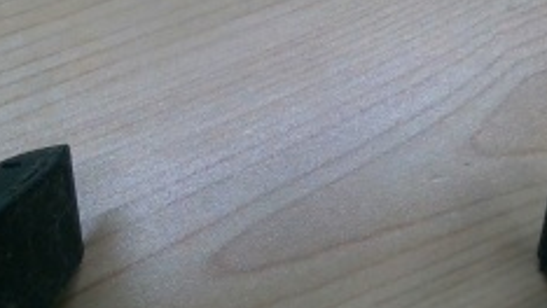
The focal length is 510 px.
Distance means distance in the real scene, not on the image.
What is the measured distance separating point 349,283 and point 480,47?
0.280 ft

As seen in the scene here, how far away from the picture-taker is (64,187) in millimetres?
92

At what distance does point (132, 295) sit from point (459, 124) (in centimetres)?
10.1

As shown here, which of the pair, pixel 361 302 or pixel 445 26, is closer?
pixel 361 302

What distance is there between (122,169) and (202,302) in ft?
0.137

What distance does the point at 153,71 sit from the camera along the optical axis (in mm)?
149

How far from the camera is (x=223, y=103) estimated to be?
146 mm

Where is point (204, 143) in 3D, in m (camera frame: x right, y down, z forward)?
(-0.019, -0.003, 0.141)

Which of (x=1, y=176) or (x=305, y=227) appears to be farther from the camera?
(x=305, y=227)

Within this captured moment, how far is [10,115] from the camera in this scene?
0.464ft

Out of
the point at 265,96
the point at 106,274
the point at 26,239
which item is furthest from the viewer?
the point at 265,96

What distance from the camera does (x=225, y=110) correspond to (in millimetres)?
146

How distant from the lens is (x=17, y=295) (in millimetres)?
77

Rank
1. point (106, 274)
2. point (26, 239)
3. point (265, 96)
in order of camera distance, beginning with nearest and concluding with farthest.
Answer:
point (26, 239) → point (106, 274) → point (265, 96)

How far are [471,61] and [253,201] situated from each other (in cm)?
8.1

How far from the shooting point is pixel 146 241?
13.0 centimetres

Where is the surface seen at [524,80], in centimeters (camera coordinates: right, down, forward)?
(7.6, -2.2, 15.5)

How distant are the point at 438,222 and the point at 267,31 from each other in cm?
7.5

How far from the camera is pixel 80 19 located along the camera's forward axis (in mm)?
155

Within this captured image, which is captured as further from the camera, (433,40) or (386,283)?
(433,40)

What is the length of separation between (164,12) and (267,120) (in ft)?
0.161

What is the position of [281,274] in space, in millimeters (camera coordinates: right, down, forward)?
(2, 30, 129)

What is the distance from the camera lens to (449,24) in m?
0.162
